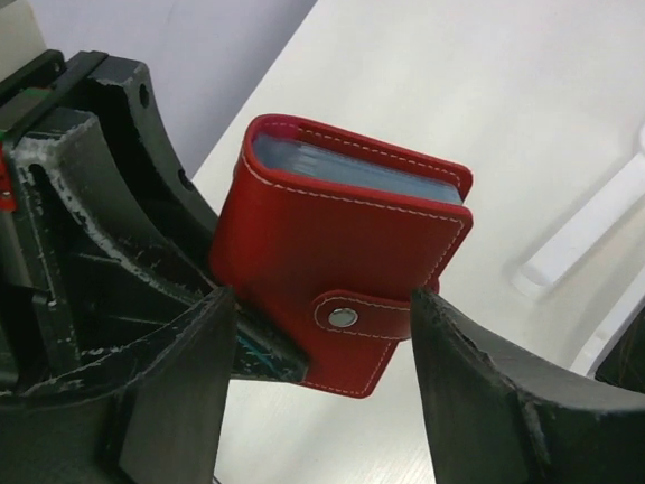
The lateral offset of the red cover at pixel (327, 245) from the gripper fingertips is 0.002 meters to the right.
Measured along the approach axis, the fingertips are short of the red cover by 0.008 meters.
